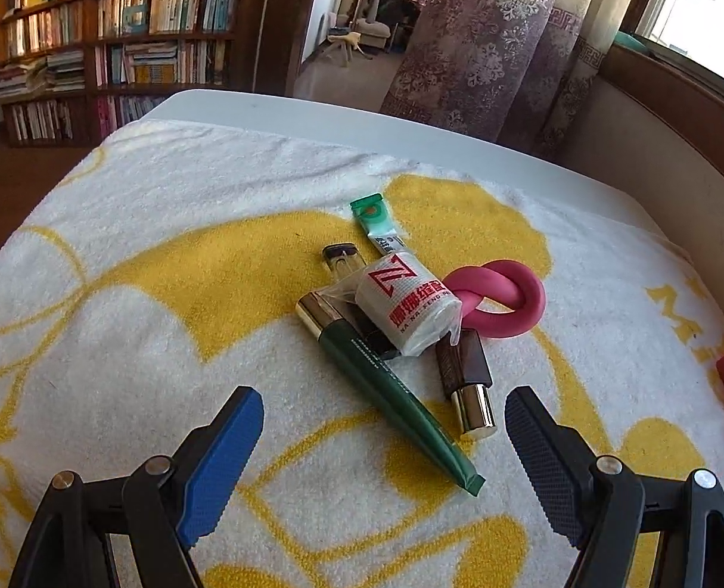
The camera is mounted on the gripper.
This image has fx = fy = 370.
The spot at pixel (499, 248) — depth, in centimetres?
~28.5 cm

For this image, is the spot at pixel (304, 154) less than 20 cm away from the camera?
No

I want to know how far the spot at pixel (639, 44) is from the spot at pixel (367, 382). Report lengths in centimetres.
~99.7 cm

